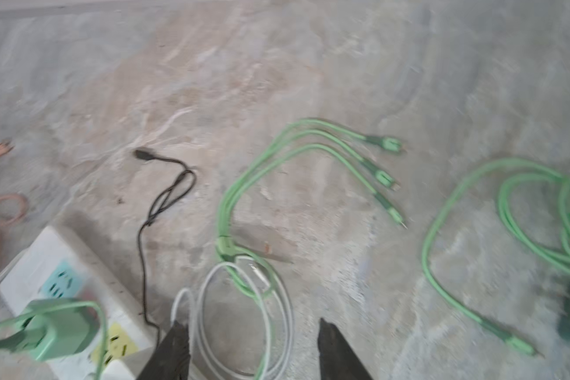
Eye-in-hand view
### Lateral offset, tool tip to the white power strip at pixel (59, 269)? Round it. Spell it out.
Left: nineteen centimetres

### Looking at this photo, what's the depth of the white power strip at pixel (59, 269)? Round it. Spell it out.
Twenty-nine centimetres

